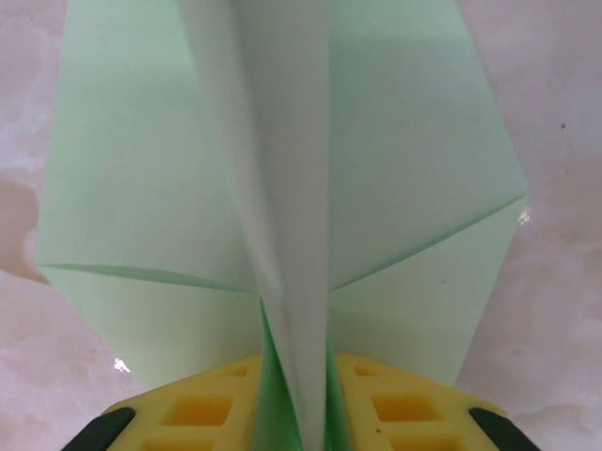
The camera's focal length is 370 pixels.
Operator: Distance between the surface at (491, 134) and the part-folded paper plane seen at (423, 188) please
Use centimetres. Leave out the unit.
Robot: 1.9
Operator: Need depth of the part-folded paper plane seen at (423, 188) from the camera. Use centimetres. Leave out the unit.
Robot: 8.5
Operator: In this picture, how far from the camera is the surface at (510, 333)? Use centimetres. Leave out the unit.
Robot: 9.0
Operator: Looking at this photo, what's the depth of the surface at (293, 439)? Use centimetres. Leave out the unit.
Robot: 9.2
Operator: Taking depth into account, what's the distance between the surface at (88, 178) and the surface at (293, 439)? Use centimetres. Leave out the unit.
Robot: 8.1
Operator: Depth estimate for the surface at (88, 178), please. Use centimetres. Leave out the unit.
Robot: 8.7
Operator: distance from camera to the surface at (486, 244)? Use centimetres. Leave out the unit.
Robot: 8.6
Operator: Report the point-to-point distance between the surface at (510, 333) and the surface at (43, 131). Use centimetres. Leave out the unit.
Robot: 12.2
